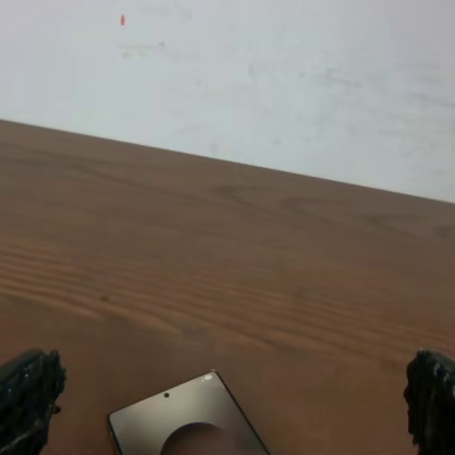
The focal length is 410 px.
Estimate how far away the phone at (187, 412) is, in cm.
24.9
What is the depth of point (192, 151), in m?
0.613
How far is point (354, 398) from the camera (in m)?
0.292
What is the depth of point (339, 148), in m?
0.598
